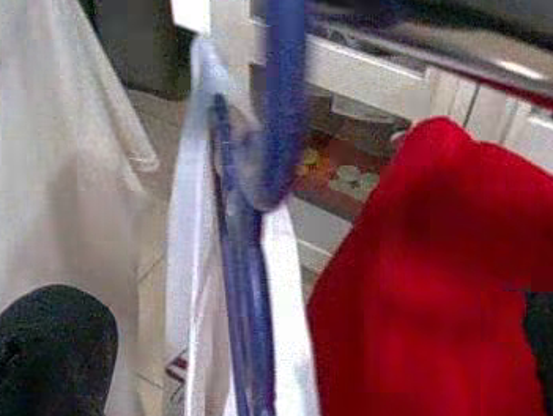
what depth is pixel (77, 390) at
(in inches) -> It's about 3 inches away.
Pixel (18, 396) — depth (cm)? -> Close to 7 centimetres.
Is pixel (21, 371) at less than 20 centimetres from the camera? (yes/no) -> yes
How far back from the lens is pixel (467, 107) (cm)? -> Depth: 75 centimetres.
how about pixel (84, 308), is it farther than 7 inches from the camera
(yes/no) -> no
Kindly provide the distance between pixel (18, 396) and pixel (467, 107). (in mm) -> 737 millimetres or so.
